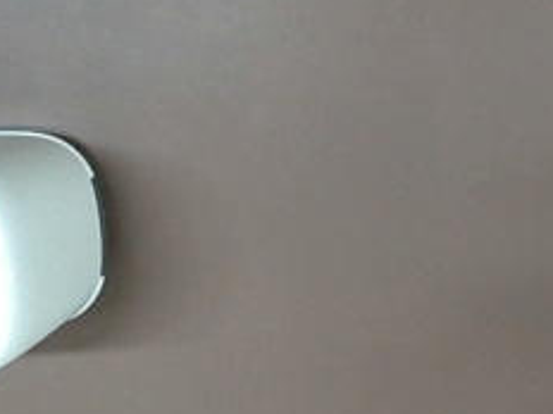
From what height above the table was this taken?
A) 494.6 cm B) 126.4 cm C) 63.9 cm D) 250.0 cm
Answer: C
